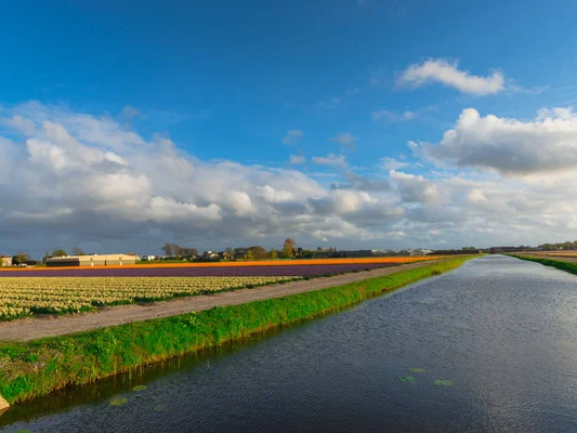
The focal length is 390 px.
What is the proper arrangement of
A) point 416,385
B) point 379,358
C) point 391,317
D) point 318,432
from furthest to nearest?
point 391,317 > point 379,358 > point 416,385 > point 318,432

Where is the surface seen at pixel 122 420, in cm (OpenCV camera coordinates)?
(-477, 589, 1099)

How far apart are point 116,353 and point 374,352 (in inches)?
442

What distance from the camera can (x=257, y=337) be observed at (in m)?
22.6

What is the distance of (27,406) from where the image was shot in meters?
12.2

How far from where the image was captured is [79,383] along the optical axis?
563 inches

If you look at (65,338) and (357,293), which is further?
(357,293)

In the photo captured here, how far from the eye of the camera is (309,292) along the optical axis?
36.4 metres

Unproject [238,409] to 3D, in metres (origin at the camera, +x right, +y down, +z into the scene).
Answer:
(-1.49, 5.80, 11.53)

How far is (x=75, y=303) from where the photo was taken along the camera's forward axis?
3179cm

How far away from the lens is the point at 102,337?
16.8 m

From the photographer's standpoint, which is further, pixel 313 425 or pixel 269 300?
pixel 269 300

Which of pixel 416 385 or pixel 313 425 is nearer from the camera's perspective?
pixel 313 425

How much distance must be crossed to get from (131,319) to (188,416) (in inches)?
553

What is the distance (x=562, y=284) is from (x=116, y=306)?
2001 inches

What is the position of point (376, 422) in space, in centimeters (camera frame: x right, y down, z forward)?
(234, 553, 1043)

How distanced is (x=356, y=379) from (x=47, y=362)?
11404 mm

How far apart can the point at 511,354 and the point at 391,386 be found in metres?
6.88

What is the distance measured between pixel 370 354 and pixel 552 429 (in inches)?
314

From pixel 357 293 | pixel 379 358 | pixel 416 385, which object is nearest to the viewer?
pixel 416 385

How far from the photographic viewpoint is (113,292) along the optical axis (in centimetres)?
4144

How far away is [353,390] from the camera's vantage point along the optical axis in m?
12.9

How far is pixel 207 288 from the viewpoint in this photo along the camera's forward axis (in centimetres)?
4448
